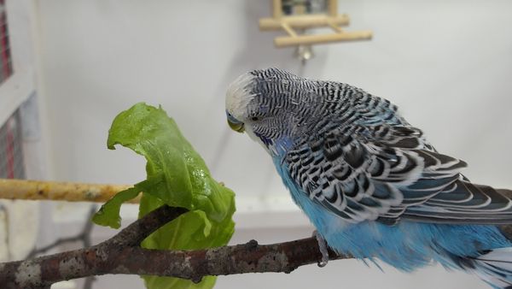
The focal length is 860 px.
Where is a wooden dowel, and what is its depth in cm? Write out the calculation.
Location: (322, 38)
Opposite edges: (274, 42), (371, 34)
Size in the image = √((371 − 274)² + (42 − 34)²) = 97 px
Real size ≈ 9.5 cm
Depth = focal length × real size / size in the image = 860 × 9.5 / 97 = 84.2 cm
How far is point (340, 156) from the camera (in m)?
0.532
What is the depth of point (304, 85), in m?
0.564
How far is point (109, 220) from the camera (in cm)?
52.0
